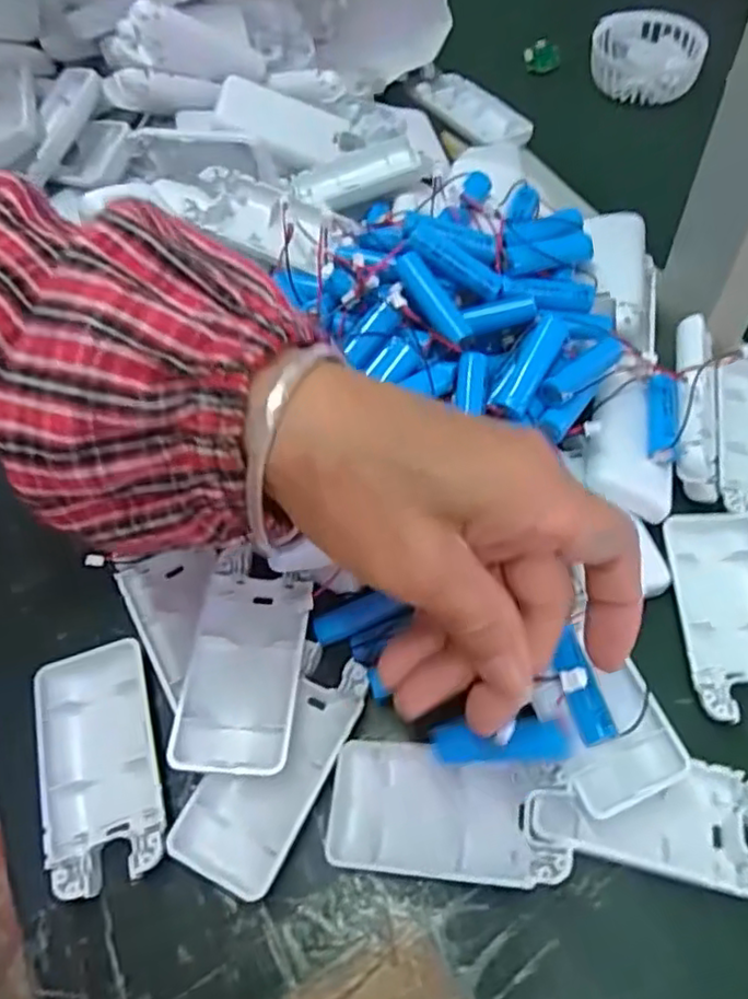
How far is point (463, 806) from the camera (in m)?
0.257
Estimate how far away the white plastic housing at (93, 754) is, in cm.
28.9
